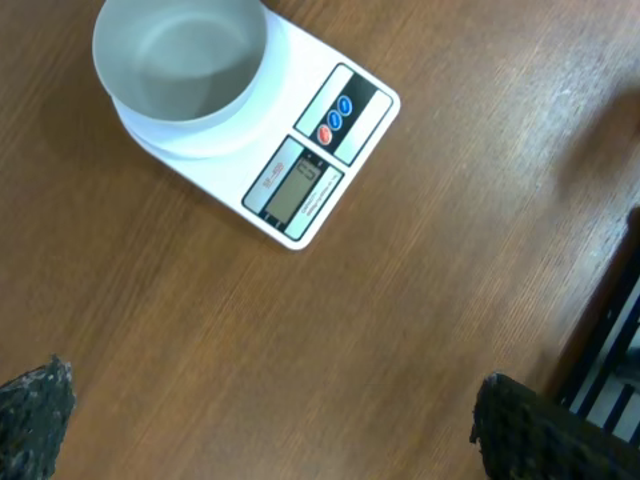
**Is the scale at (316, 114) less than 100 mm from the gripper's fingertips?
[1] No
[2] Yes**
[1]

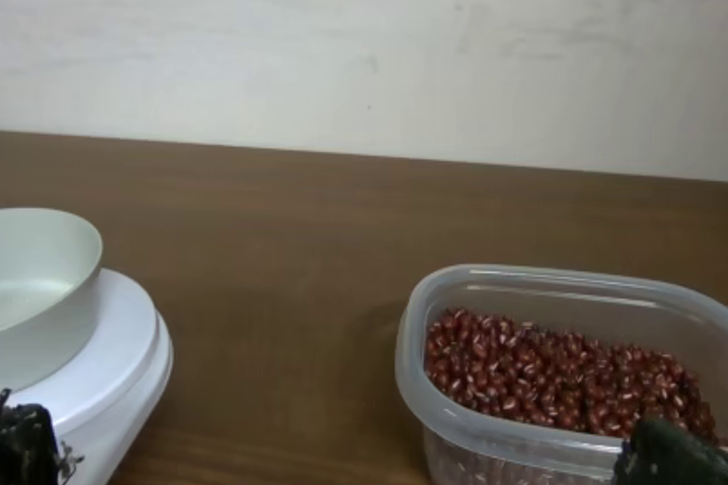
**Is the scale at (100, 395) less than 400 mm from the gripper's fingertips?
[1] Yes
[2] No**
[1]

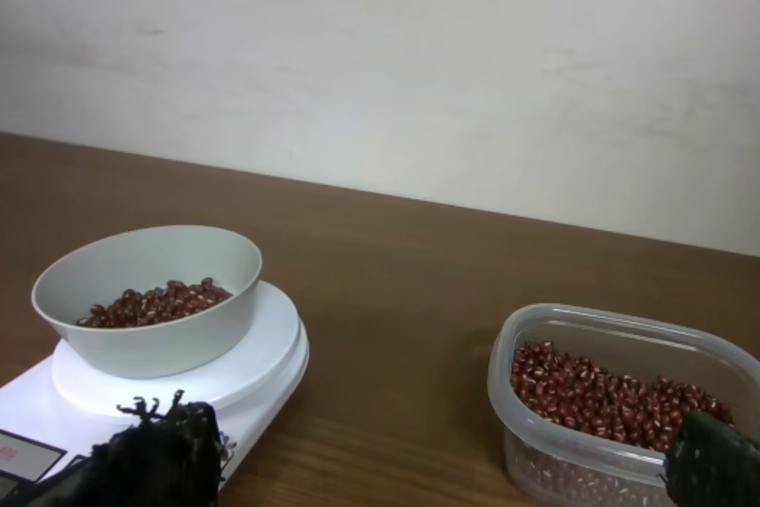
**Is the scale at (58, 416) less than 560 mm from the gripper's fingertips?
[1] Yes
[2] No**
[1]

